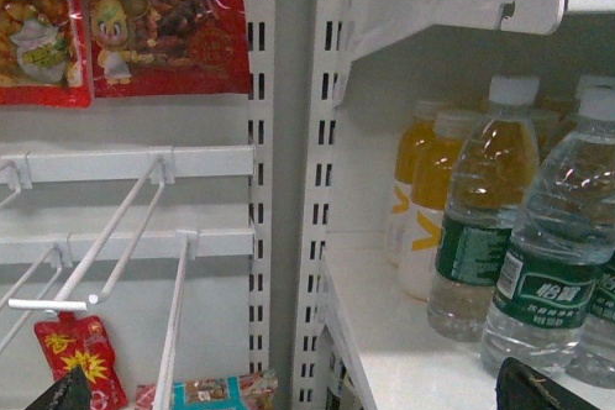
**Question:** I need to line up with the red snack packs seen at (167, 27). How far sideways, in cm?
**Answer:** Probably 7.3 cm left.

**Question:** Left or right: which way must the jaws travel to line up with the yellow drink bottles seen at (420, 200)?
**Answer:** Hmm, right.

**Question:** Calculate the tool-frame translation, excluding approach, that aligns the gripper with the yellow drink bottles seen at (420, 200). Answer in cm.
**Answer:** You'd move 15.6 cm right and 10.2 cm down.

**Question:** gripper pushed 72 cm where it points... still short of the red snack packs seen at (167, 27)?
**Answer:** No.

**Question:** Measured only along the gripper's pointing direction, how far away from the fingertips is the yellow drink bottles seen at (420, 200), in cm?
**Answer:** 35.7 cm from the fingertips.

